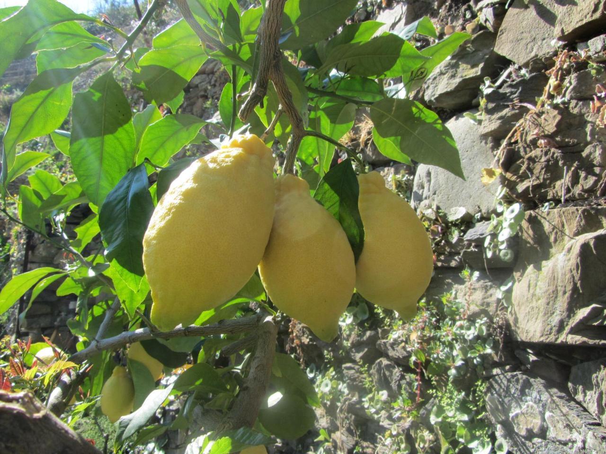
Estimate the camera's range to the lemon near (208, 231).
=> 31.4 cm.
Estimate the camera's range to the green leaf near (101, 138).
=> 40.1 cm.
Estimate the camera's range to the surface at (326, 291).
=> 34.4 cm.
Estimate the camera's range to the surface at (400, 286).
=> 37.2 cm.
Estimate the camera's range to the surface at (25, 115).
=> 39.3 cm.
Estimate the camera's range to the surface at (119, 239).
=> 37.8 cm.
